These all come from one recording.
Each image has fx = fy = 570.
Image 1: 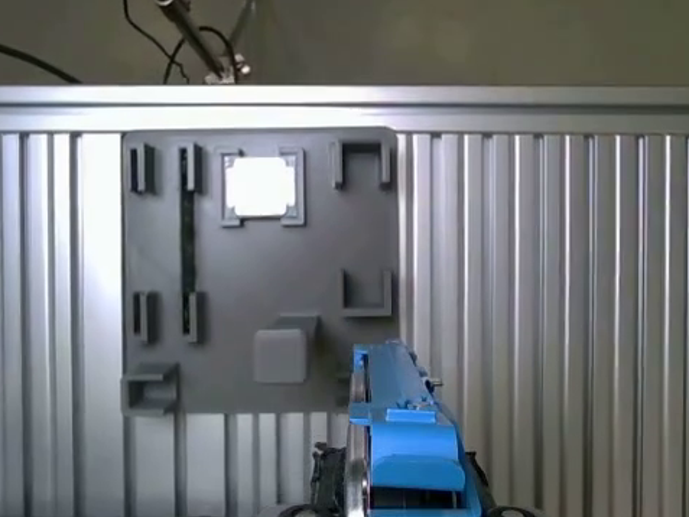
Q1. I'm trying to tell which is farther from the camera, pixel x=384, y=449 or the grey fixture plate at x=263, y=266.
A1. The grey fixture plate at x=263, y=266.

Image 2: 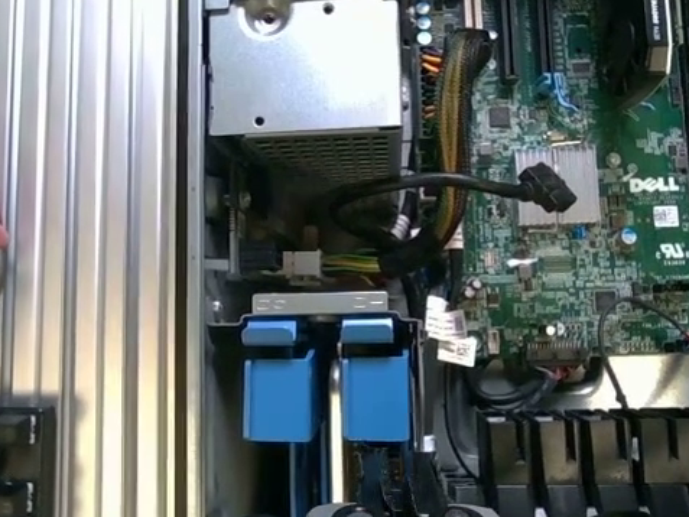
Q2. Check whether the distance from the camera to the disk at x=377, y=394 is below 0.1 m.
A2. No.

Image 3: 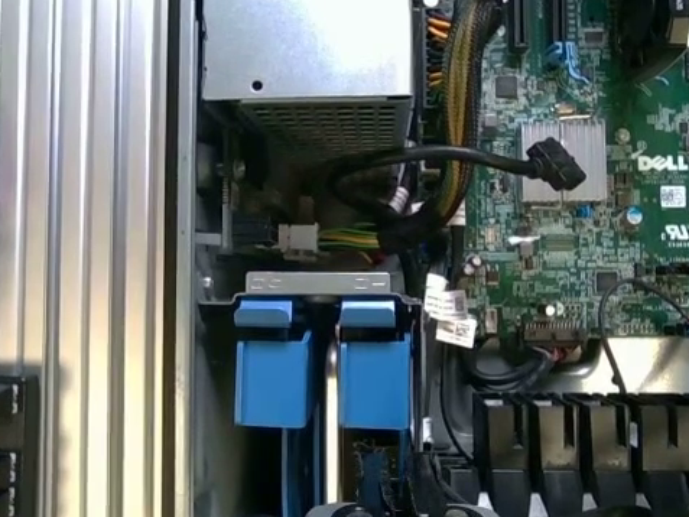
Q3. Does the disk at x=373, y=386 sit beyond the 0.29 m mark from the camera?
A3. No.

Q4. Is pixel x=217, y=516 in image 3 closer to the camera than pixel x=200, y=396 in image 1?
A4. Yes.

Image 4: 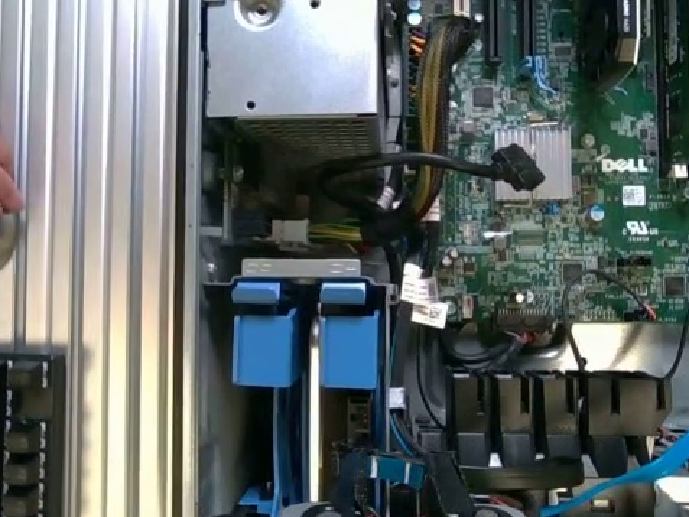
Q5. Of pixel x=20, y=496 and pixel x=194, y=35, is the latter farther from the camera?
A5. No.

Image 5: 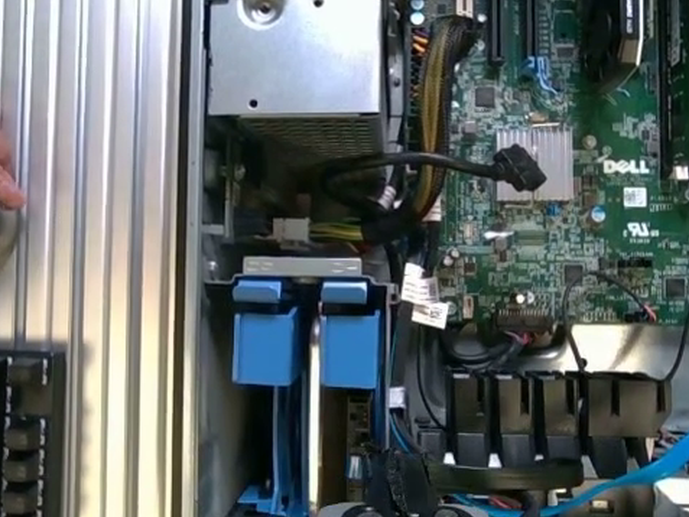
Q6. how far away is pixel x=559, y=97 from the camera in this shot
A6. 0.341 m.

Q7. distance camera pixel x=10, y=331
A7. 0.389 m.

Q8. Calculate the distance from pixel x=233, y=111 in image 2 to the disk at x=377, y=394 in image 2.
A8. 0.102 m.

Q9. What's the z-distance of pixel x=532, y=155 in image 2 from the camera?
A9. 0.314 m.

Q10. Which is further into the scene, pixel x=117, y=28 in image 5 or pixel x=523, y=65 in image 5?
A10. Pixel x=117, y=28 in image 5.

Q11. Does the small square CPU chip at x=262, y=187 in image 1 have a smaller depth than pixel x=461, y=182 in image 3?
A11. No.

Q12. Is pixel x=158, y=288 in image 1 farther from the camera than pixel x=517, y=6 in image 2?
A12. Yes.

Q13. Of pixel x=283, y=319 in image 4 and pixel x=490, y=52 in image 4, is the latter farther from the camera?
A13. Yes.

